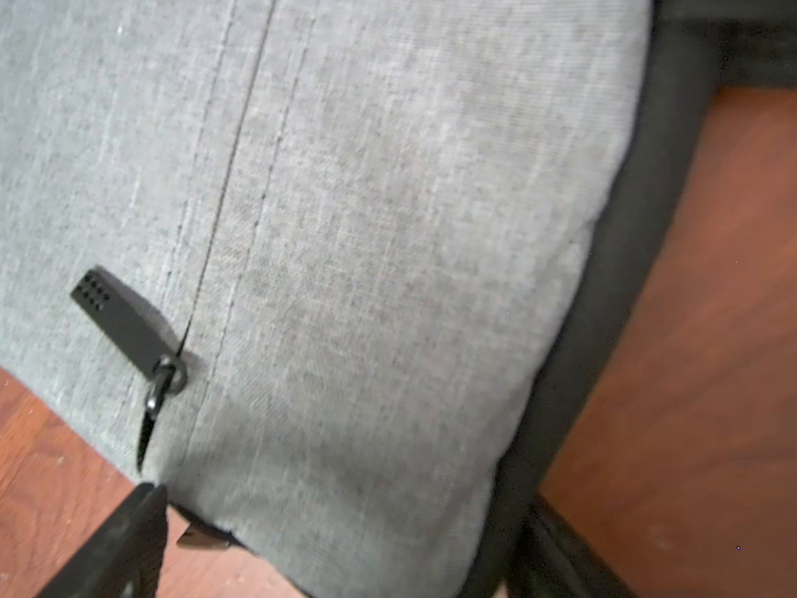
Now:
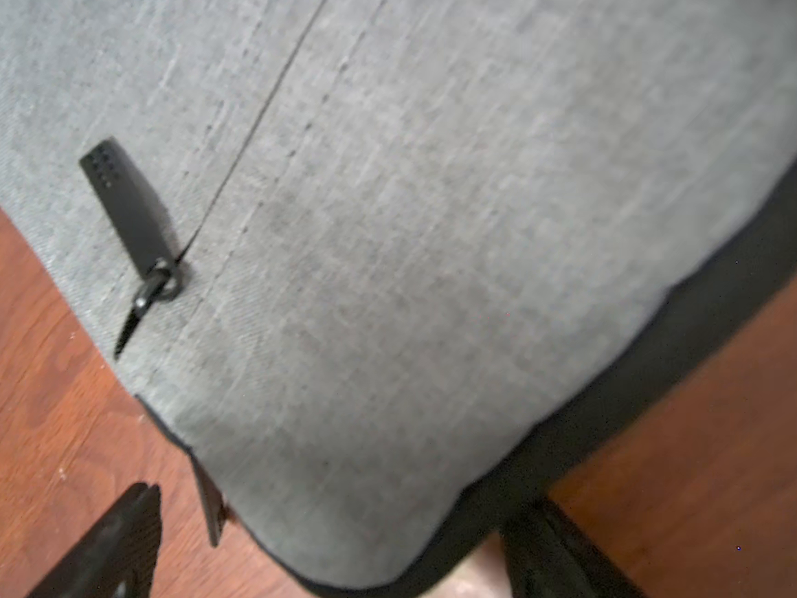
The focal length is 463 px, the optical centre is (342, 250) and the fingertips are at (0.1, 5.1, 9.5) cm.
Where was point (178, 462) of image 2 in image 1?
[95, 498]
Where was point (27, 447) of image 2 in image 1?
out of view
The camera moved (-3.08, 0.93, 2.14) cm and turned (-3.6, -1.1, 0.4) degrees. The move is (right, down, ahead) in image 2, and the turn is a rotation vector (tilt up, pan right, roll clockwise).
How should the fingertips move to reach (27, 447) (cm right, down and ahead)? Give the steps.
In image 1: out of view, so can't triangulate
Depth by eye ≈ 16.6 cm
Right of the camera ≈ -11.3 cm
Down from the camera ≈ 6.6 cm
From the fingertips = (right, down, depth) - fingertips = (-11.3, 6.6, 16.6) - (0.1, 5.1, 9.5) = (-11.4, 1.5, 7.1) cm
Between the fingers? no
